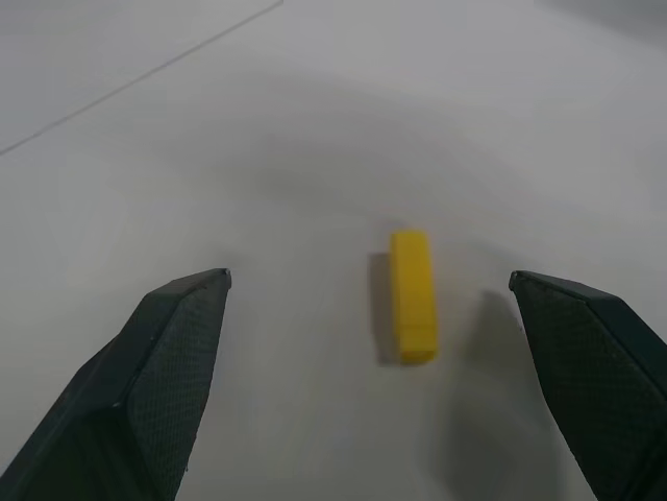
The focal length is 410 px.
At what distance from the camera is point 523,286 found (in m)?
0.094

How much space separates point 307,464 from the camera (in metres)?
0.084

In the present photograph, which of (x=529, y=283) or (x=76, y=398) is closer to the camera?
(x=76, y=398)

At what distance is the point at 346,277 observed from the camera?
0.110 m

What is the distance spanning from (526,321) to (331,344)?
0.045 metres

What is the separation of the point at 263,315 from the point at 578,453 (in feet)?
0.236

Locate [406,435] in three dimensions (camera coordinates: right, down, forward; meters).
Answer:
(0.016, 0.040, 0.088)

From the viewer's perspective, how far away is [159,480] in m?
0.063

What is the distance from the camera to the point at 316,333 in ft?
0.332

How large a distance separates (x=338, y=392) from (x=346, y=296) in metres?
0.025

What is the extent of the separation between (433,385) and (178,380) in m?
0.055

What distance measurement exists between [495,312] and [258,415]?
0.063m

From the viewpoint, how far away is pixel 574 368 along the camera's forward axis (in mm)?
74

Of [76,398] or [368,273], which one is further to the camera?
[368,273]

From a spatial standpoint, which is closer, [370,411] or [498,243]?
[370,411]

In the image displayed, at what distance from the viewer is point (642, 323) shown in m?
0.067

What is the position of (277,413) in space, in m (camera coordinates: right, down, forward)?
(-0.012, 0.036, 0.090)

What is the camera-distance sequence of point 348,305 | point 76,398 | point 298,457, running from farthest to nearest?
point 348,305
point 298,457
point 76,398

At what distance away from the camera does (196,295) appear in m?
0.080

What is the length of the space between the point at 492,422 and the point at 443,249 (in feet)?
0.147

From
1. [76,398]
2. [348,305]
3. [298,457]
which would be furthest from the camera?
[348,305]

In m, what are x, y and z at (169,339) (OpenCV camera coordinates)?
(-0.027, 0.015, 0.067)

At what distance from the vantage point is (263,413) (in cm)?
8.9
